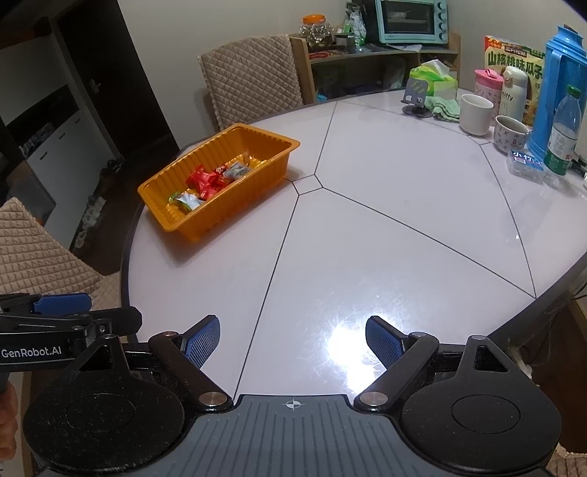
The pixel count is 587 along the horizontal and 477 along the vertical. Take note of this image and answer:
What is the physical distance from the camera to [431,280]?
1.062 feet

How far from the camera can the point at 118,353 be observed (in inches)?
2.69

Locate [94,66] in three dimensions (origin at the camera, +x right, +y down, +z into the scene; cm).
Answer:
(-213.5, -202.3, 183.9)

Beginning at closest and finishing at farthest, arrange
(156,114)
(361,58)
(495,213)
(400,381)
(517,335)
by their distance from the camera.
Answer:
(400,381)
(517,335)
(495,213)
(361,58)
(156,114)

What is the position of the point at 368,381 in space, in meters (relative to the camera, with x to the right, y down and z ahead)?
(0.082, 0.138, 0.267)

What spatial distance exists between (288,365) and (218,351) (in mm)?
92

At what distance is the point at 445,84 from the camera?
589mm

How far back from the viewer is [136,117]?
244.2cm

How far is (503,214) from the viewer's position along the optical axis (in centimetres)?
36.2

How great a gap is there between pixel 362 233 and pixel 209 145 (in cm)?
38.4

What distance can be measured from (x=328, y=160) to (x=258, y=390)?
435mm

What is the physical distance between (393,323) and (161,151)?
2920 millimetres

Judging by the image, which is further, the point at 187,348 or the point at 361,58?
the point at 361,58

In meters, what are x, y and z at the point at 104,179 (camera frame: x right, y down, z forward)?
(-1.979, -0.779, 2.322)

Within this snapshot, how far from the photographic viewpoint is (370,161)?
0.502m

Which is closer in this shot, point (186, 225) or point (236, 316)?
point (236, 316)

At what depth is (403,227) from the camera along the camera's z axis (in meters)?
0.386

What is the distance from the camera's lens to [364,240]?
386 millimetres

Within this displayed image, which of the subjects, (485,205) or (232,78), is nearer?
(485,205)

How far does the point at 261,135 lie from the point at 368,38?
1.142 meters

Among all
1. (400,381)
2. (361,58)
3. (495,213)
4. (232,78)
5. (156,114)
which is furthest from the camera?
(156,114)

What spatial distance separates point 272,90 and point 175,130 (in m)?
0.648

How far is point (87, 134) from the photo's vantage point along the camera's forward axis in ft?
7.022
